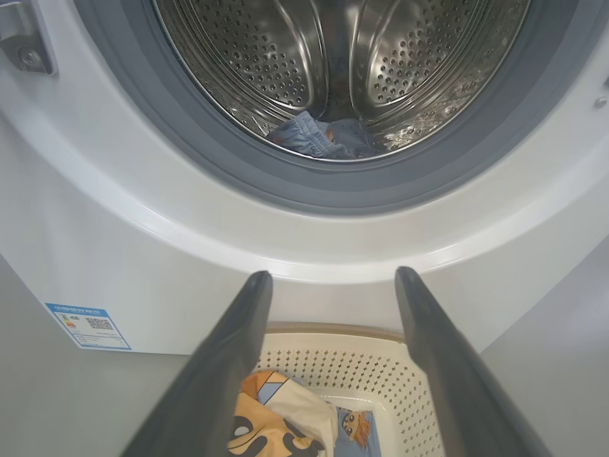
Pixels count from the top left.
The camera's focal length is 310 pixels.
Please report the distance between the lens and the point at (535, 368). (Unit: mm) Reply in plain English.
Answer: The camera is 514 mm from the point at (535, 368).
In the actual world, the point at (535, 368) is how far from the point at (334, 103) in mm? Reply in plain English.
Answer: Somewhere around 620 mm.
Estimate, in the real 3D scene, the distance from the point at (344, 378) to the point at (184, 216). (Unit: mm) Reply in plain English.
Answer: Estimated: 314 mm.
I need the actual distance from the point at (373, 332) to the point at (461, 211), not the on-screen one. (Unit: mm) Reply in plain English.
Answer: Around 188 mm, point to point.
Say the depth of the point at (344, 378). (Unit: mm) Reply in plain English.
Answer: Estimated at 436 mm.
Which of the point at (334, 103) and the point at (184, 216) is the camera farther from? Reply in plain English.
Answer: The point at (334, 103) sits farther back.
